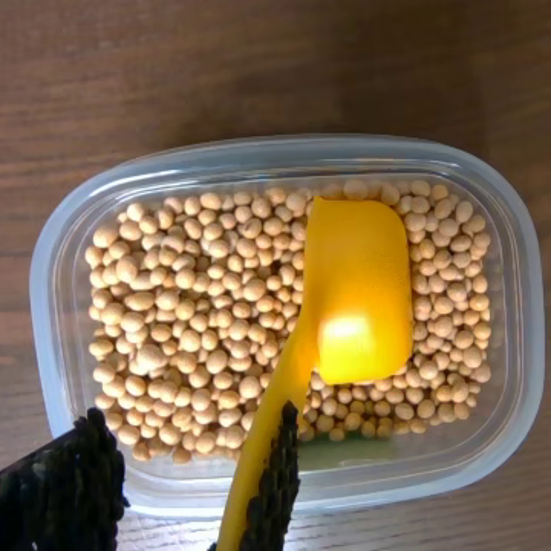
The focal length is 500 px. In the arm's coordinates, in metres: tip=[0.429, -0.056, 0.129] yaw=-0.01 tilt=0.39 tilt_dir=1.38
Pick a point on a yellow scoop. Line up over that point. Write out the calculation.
Yellow scoop: pixel (351, 335)
Spot straight below the gripper: (338, 375)
Gap right in the picture ≈ 0.004 m
Gap up in the picture ≈ 0.013 m
Picture right, in the arm's axes = (cos(yaw), sin(yaw)) = (cos(-0.01), sin(-0.01)) = (1.000, -0.010)
Picture up, in the arm's axes = (-sin(yaw), cos(yaw)) = (0.010, 1.000)
Move = gap right × picture right + gap up × picture up = 0.004 × (1.000, -0.010) + 0.013 × (0.010, 1.000) = (0.004, 0.013) m
New position = tip + move = (0.429, -0.056) + (0.004, 0.013) = (0.433, -0.043) m
Length of the move = √(0.004² + 0.013²) = 0.014 m
Lined up to begin with (within 0.02 m)? 0.014 < 0.02, so yes
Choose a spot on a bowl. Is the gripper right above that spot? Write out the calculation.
Bowl: pixel (361, 473)
Spot straight below the gripper: (338, 375)
Gap right in the picture ≈ 0.008 m
Gap up in the picture ≈ -0.036 m
Picture right, in the arm's axes = (cos(yaw), sin(yaw)) = (cos(-0.01), sin(-0.01)) = (1.000, -0.010)
Picture up, in the arm's axes = (-sin(yaw), cos(yaw)) = (0.010, 1.000)
Move = gap right × picture right + gap up × picture up = 0.008 × (1.000, -0.010) + (-0.036) × (0.010, 1.000) = (0.008, -0.036) m
New position = tip + move = (0.429, -0.056) + (0.008, -0.036) = (0.437, -0.092) m
Length of the move = √(0.008² + (-0.036)²) = 0.037 m
Lined up (within 0.02 m)? 0.037 ≥ 0.02, so no
